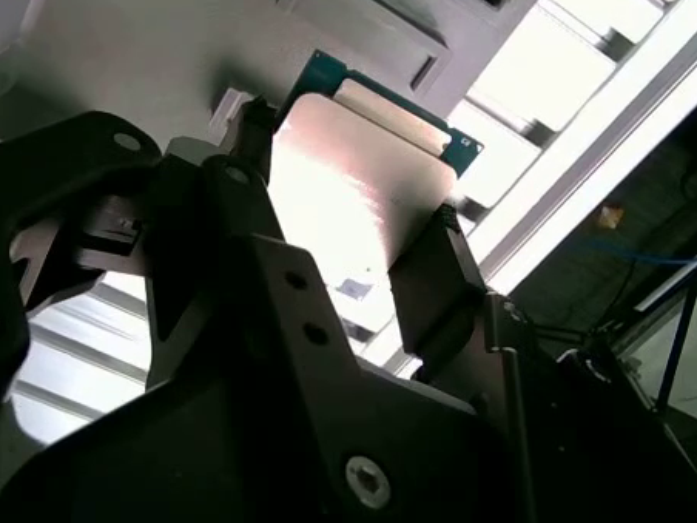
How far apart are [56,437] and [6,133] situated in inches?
7.86

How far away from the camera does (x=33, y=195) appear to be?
83 mm

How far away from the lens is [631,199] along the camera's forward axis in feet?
4.067

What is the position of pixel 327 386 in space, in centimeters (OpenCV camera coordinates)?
(-0.3, 1.5, 7.3)

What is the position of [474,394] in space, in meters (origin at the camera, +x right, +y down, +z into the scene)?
(0.020, 0.022, 0.103)

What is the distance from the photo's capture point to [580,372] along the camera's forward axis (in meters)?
0.113

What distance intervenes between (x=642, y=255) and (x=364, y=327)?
1187 millimetres

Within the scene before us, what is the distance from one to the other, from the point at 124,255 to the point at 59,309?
0.630 ft

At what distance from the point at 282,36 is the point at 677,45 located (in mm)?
140

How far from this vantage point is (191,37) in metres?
0.199

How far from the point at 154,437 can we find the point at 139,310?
0.223 metres

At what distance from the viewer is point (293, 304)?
0.083 meters

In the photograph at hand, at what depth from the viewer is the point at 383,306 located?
28.2cm

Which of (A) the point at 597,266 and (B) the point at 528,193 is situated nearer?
(B) the point at 528,193

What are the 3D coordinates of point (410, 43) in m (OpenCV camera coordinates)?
(0.020, -0.071, 0.197)

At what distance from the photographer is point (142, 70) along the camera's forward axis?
0.668 feet

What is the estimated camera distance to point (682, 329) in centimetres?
112.7

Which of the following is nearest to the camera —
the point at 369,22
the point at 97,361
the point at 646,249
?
the point at 369,22

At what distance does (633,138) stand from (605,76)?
0.029 meters

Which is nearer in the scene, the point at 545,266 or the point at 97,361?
the point at 97,361

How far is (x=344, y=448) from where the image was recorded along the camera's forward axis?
0.067 m

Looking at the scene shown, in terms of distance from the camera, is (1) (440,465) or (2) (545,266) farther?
(2) (545,266)

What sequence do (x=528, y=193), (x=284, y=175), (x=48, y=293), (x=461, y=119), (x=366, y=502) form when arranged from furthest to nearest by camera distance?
(x=528, y=193) → (x=461, y=119) → (x=284, y=175) → (x=48, y=293) → (x=366, y=502)
